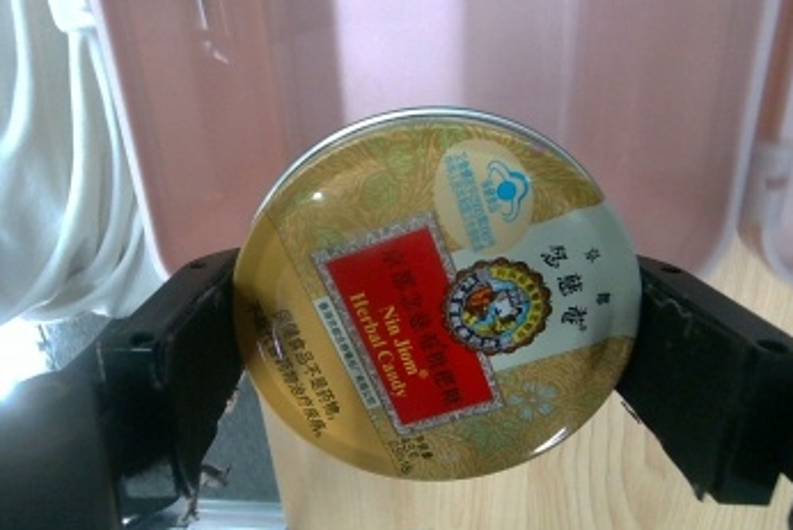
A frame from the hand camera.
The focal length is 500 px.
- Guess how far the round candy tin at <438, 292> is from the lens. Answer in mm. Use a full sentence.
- The z-distance from the camera to the round candy tin at <438, 292> is 81 mm.
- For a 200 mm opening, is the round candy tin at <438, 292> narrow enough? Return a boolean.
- True
